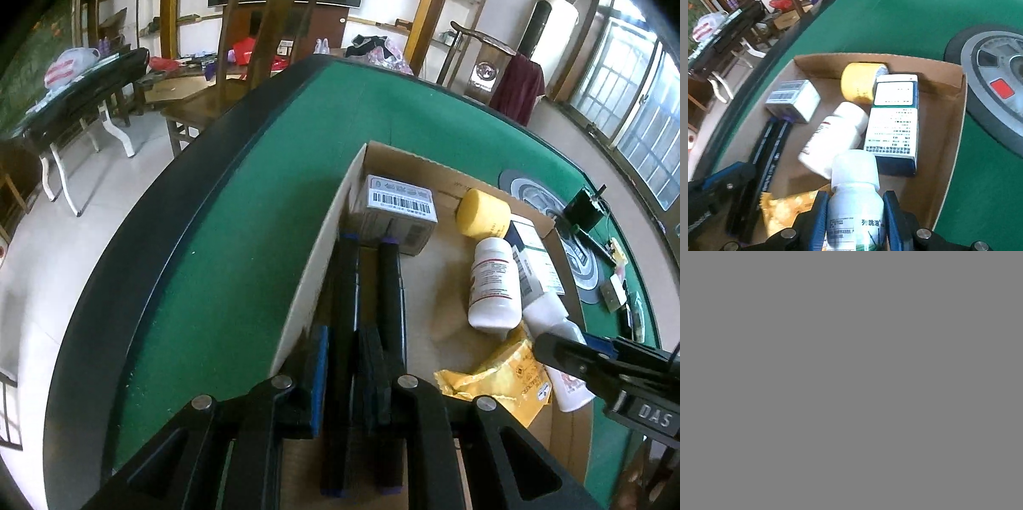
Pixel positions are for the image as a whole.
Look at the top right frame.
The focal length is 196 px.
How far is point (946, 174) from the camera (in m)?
0.120
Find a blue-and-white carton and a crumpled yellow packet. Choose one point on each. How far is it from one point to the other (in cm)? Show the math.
Blue-and-white carton: pixel (894, 120), depth ≈ 13.5 cm
Crumpled yellow packet: pixel (789, 210), depth ≈ 13.7 cm
Gap across the image ≈ 10.2 cm
Depth gap = 13.7 − 13.5 = 0.2 cm
Distance = √(gap across the image² + depth gap²) = √(10.2² + 0.2²) = 10.2 cm
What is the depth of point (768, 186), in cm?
17.7
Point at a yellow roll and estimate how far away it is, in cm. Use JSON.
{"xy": [861, 83], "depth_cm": 15.6}
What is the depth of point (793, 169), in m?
0.181
